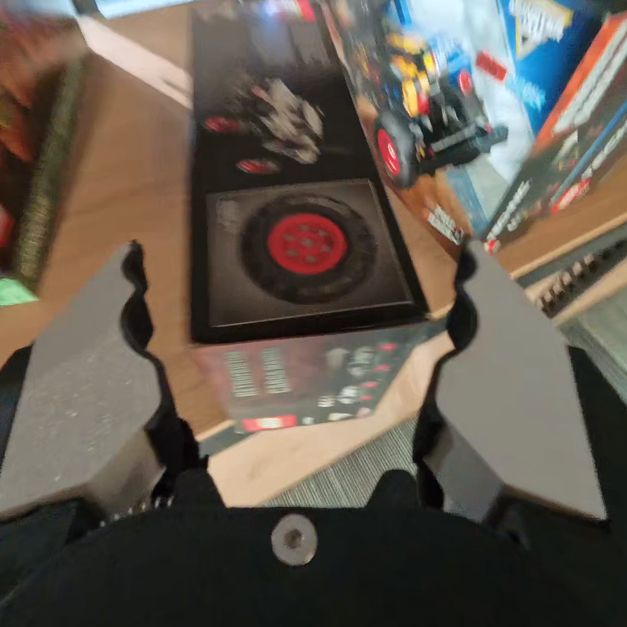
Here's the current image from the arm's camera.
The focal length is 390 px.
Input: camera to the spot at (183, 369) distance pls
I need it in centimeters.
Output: 28.0 cm.
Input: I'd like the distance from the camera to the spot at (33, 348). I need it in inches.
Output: 3.2 in.
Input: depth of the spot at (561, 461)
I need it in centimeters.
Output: 6.8 cm.
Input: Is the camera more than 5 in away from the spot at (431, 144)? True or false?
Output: True.
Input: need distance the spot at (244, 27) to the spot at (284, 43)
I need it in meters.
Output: 0.033 m.
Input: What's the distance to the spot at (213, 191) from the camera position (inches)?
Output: 6.6 in.
